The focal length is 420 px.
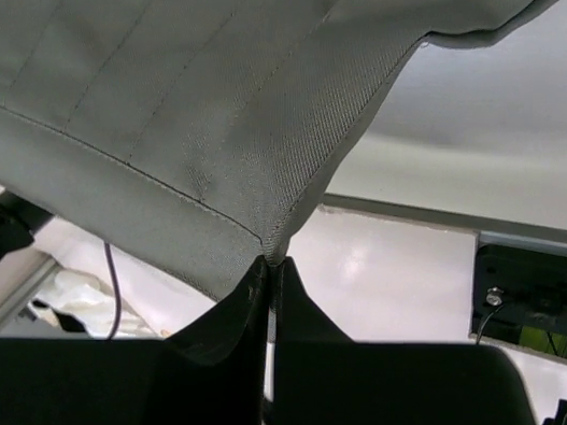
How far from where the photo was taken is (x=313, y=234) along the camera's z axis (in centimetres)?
34.7

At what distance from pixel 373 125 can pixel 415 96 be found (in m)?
0.033

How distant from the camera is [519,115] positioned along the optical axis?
19.9 cm

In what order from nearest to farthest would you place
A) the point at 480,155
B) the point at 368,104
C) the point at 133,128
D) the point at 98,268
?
the point at 368,104 < the point at 133,128 < the point at 480,155 < the point at 98,268

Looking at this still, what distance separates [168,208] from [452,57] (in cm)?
14.7

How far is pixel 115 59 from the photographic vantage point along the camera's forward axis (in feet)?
0.718

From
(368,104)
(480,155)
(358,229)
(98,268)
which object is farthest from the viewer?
(98,268)

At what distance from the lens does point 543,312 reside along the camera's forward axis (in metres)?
0.278

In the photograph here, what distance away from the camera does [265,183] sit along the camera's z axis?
0.158 m

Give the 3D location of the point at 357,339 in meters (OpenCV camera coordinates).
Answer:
(0.080, 0.137, 0.454)

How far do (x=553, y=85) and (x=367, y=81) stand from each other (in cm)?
9.4

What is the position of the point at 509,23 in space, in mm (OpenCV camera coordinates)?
(91, -77, 167)

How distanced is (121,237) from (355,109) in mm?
120

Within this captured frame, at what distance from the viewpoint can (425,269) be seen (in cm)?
31.1

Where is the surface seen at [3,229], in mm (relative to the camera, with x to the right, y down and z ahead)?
(-312, 19, 473)

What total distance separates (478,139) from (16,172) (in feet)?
0.820

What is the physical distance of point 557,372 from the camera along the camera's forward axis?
32.7 centimetres

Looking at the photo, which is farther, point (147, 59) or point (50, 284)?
point (50, 284)

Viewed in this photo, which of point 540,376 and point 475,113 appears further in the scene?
point 540,376

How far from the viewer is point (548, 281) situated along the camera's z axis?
0.843ft

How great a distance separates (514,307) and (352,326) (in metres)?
0.183

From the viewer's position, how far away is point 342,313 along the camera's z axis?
0.427 metres

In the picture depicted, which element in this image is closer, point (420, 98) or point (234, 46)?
point (234, 46)
